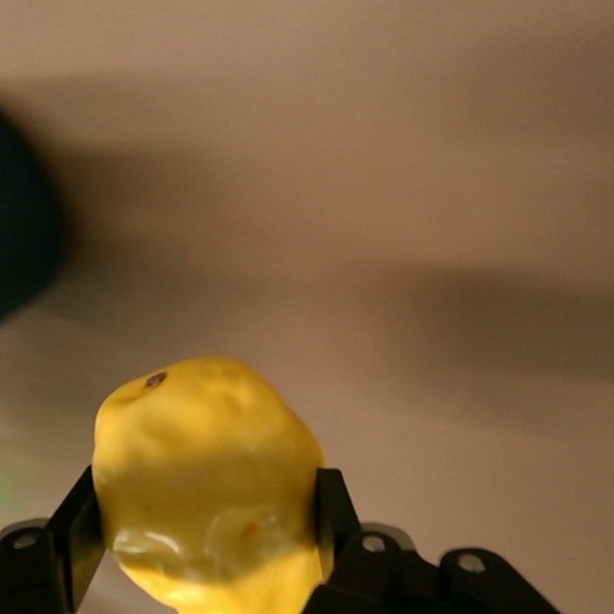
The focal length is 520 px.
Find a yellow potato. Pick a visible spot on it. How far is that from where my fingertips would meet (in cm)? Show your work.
Where the fingertips would meet: pixel (217, 492), depth ≈ 16.4 cm
Yellow potato: pixel (208, 462), depth ≈ 12.6 cm
Forward = object depth - fingertip depth = 12.6 - 16.4 = -3.8 cm
Right of the fingertips ≈ 0.0 cm
Down from the fingertips ≈ -2.1 cm
Distance = sqrt(forward^2 + right^2 + down^2) = sqrt((-3.8)^2 + 0.0^2 + (-2.1)^2) = 4.3 cm
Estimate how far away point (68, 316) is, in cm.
36.7
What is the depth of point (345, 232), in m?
0.250
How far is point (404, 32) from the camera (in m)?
0.199
